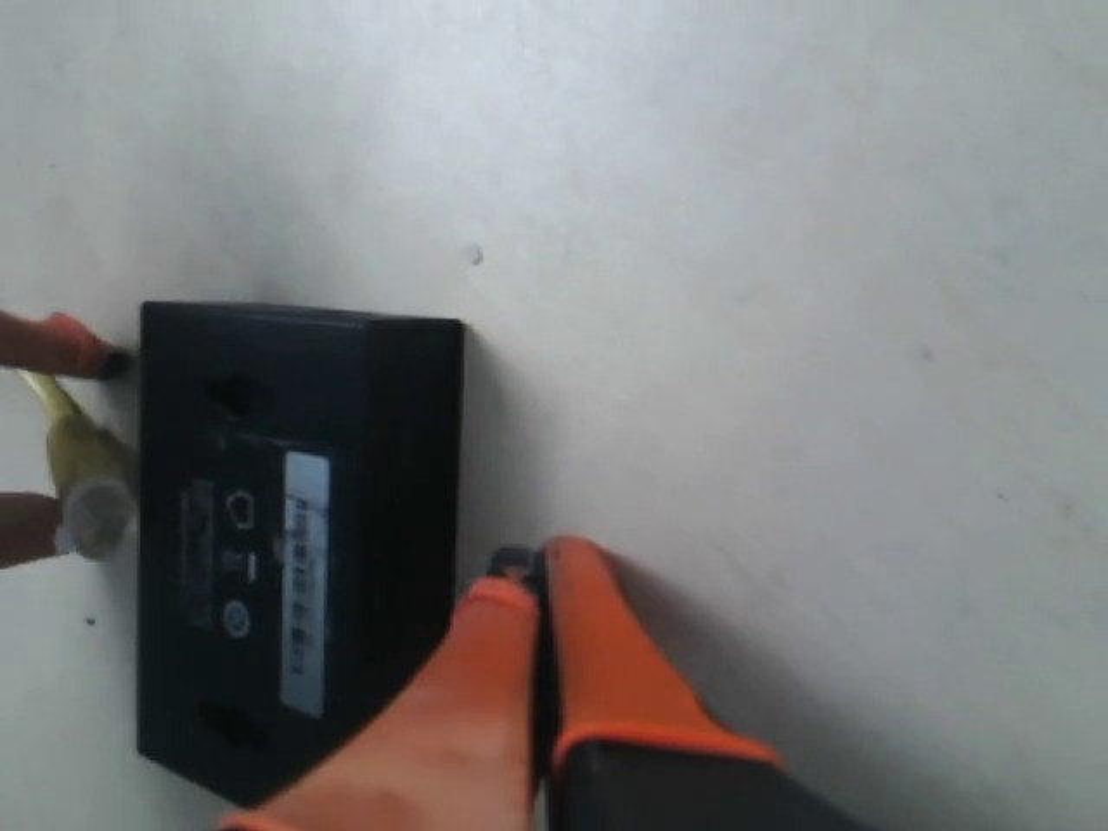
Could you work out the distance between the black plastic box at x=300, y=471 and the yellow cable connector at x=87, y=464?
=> Straight-line distance, the black plastic box at x=300, y=471 to the yellow cable connector at x=87, y=464: 7.3 cm.
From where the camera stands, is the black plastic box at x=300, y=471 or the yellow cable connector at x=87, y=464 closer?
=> Between the black plastic box at x=300, y=471 and the yellow cable connector at x=87, y=464, the lens is nearest to the black plastic box.
